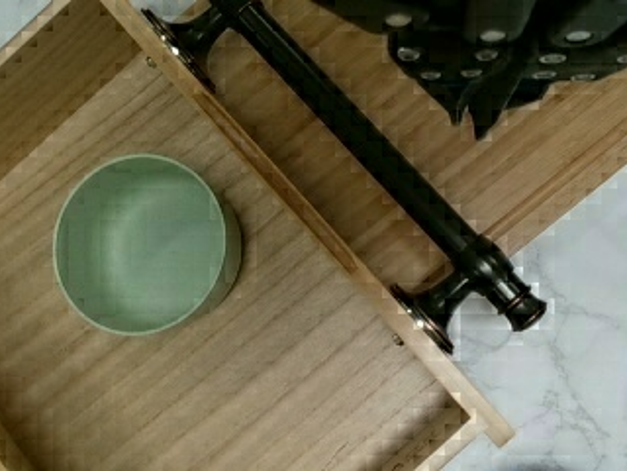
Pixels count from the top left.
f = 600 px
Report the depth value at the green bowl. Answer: 16.8 inches
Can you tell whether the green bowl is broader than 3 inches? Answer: Yes
